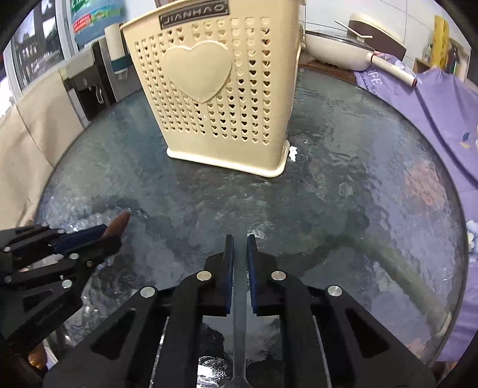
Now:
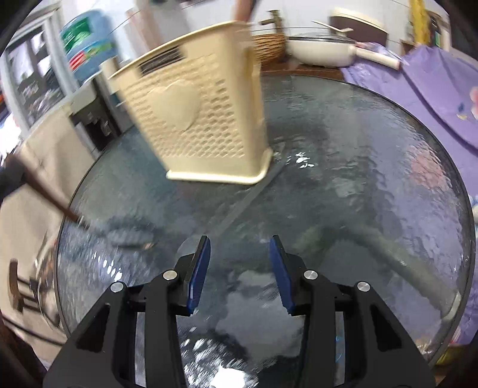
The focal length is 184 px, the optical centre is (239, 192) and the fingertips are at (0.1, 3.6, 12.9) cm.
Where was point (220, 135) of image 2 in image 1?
[246, 115]
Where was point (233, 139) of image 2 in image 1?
[260, 123]
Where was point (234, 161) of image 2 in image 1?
[254, 149]
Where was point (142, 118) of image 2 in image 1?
[150, 80]
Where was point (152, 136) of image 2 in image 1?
[157, 105]
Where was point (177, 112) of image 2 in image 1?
[196, 79]
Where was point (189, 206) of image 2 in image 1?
[191, 193]
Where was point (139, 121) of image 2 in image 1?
[145, 84]
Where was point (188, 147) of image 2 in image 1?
[201, 124]
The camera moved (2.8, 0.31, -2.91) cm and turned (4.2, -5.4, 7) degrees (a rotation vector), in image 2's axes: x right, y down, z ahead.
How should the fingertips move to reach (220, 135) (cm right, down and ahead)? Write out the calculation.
Same point in image 1: (246, 115)
Lens distortion: small
Without the rotation = (246, 115) rotated by (-4.2, 5.4, -7) degrees = (255, 129)
Shift in x = 255 - 220 = 35 px
Pixels from centre = 255 - 239 = 16 px
Depth = (focal length * move right - pixels from centre * move ahead) / shift = (184 * 2.8 - 16 * (-2.91)) / 35 = (515.2 - (-46.56)) / 35 = 561.76 / 35 = 16.1 cm
Right of the camera ~ -1.7 cm
Down from the camera ~ -5.2 cm
Offset = (right, down, depth) - fingertips = (-1.7, -5.2, 16.1) - (0.1, 3.6, 12.9) = (-1.8, -8.8, 3.2) cm
Between the fingers? no
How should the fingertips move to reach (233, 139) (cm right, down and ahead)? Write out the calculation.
Same point in image 1: (260, 123)
Lens distortion: small
Without the rotation = (260, 123) rotated by (-4.2, 5.4, -7) degrees = (269, 134)
Shift in x = 269 - 233 = 36 px
Pixels from centre = 269 - 239 = 30 px
Depth = (focal length * move right - pixels from centre * move ahead) / shift = (184 * 2.8 - 30 * (-2.91)) / 36 = (515.2 - (-87.3)) / 36 = 602.5 / 36 = 16.7 cm
Right of the camera = (x - centre x) * depth / focal length = (233 - 239) * 16.7 / 184 = -0.5 cm
Down from the camera = (y - centre y) * depth / focal length = (139 - 192) * 16.7 / 184 = -4.8 cm
Offset = (right, down, depth) - fingertips = (-0.5, -4.8, 16.7) - (0.1, 3.6, 12.9) = (-0.6, -8.4, 3.8) cm
Between the fingers? no
